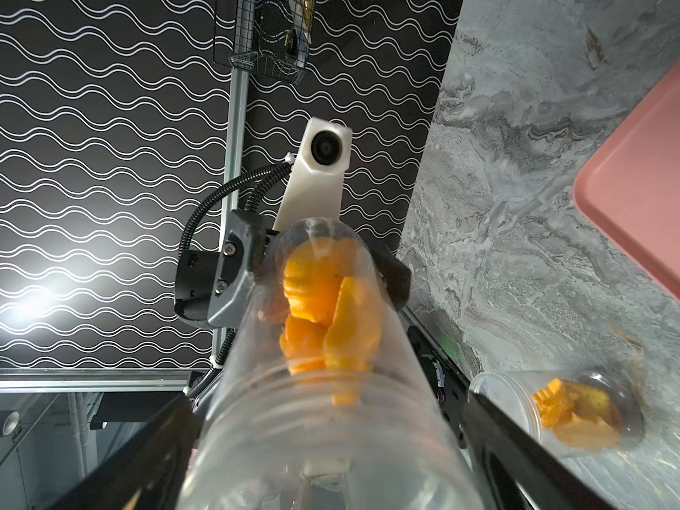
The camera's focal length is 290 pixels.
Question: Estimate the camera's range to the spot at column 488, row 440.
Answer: 0.085 m

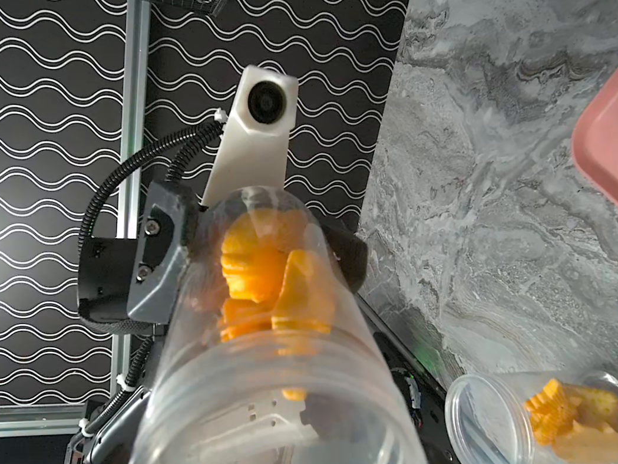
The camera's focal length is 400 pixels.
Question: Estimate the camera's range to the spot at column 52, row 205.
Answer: 0.574 m

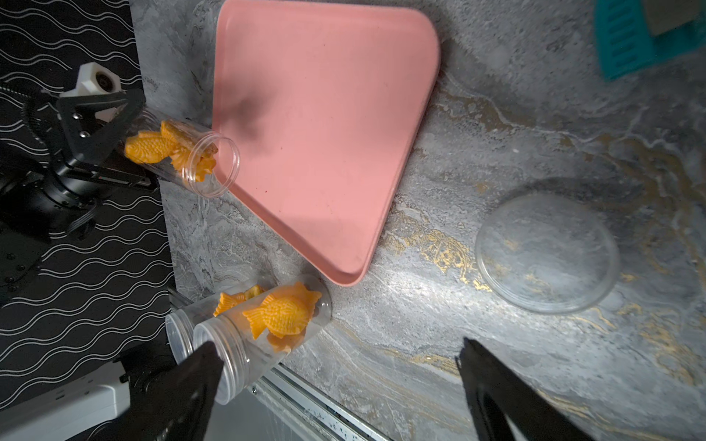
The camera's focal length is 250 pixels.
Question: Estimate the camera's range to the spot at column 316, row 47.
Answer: 0.236 m

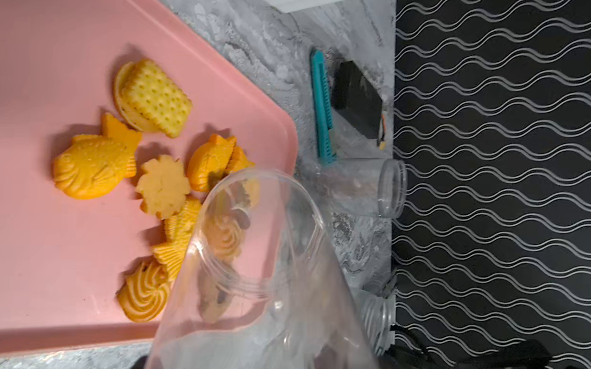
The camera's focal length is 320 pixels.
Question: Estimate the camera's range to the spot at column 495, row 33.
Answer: 0.669 m

